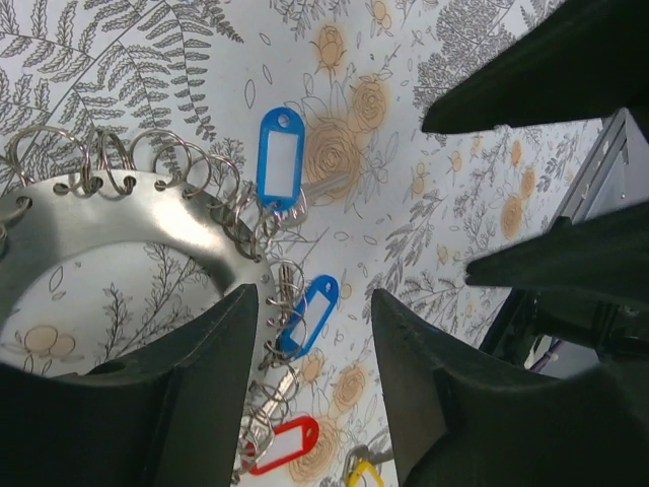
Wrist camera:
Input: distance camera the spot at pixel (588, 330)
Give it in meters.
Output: 0.355
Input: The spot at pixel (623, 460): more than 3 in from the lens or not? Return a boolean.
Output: false
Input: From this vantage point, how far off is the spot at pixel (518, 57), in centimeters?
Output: 11.4
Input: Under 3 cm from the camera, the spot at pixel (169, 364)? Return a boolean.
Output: false
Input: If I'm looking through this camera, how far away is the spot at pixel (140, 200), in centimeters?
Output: 15.5
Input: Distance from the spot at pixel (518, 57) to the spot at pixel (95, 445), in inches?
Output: 5.3
